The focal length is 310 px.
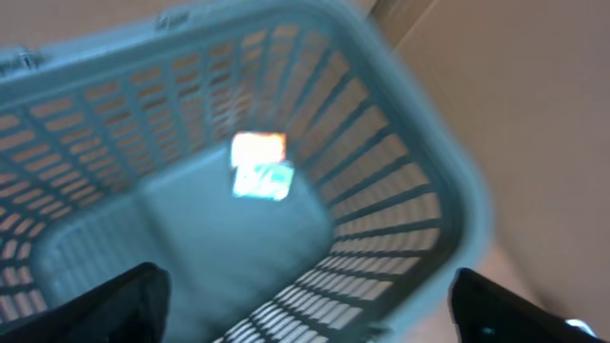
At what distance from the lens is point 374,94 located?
1.006 feet

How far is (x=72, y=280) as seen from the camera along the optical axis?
0.370m

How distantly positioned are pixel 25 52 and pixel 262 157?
30.0cm

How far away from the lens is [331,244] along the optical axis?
489 mm

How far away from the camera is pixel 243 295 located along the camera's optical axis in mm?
425

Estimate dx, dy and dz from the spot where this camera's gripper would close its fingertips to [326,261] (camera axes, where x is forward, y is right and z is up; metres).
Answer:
(0.354, 0.029, -0.096)

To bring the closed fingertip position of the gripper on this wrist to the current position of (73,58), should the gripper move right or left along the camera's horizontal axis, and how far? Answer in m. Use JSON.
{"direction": "left", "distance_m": 0.165}

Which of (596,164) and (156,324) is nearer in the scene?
(156,324)

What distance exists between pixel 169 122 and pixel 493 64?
491 mm

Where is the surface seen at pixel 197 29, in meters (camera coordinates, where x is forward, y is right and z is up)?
(0.250, -0.089, 0.116)

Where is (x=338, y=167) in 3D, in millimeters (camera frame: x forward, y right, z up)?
(433, 44, 7)

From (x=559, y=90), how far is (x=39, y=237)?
70.9cm

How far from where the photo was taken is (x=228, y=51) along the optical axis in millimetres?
294

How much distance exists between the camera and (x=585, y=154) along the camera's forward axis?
440mm

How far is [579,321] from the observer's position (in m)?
0.549

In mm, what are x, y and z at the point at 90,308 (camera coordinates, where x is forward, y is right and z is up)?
(66, -47, -30)

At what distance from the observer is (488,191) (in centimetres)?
59.6

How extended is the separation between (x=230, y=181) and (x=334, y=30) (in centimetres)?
27.4

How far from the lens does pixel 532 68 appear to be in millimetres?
451

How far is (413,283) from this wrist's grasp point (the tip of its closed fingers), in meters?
0.183

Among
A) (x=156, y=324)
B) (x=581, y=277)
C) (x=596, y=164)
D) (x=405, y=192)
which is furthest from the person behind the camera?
(x=581, y=277)

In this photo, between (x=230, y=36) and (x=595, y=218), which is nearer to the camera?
(x=230, y=36)

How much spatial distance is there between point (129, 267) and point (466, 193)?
400 millimetres

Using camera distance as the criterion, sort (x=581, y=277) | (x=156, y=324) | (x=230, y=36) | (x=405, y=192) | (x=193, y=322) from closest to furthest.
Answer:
1. (x=156, y=324)
2. (x=230, y=36)
3. (x=405, y=192)
4. (x=193, y=322)
5. (x=581, y=277)

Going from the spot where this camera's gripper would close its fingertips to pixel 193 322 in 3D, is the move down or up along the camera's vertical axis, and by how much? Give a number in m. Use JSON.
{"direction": "down", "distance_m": 0.159}

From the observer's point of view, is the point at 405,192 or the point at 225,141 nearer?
the point at 405,192

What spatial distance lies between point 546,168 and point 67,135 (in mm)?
638
